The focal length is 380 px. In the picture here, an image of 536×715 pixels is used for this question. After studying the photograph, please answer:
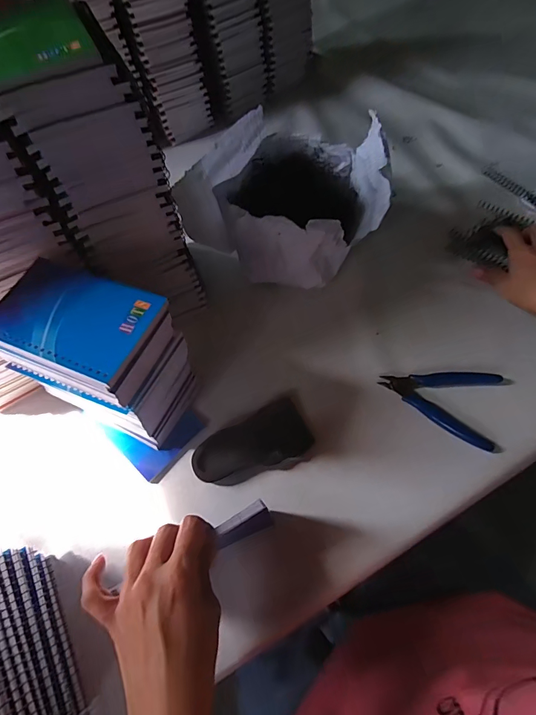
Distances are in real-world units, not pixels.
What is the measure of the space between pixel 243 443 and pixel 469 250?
0.38 m

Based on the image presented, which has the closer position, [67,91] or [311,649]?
[67,91]

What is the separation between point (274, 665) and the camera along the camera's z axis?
413 millimetres

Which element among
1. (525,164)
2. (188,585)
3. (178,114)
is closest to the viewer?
(188,585)

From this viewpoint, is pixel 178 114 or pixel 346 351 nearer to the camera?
pixel 346 351

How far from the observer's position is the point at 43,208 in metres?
0.31

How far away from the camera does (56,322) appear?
11.54 inches

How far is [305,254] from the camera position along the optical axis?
440 mm

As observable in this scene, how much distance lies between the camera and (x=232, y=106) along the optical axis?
0.69 meters

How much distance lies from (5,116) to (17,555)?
34.6cm

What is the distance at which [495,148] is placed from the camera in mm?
582

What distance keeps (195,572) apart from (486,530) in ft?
2.67

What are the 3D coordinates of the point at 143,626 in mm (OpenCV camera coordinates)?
(-78, 169, 240)

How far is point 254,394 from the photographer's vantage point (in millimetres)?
431

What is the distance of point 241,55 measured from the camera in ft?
2.08

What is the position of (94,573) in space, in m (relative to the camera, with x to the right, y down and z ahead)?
(-0.127, 0.158, 0.279)

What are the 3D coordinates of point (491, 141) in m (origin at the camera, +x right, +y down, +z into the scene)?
(0.345, -0.333, 0.588)

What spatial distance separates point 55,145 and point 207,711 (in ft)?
1.28

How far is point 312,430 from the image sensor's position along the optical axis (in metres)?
0.40

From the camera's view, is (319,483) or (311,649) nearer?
(319,483)

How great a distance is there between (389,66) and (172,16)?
405 mm

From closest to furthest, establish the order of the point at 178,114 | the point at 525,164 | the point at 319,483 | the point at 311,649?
the point at 319,483
the point at 311,649
the point at 525,164
the point at 178,114

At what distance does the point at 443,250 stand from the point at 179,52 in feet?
1.62
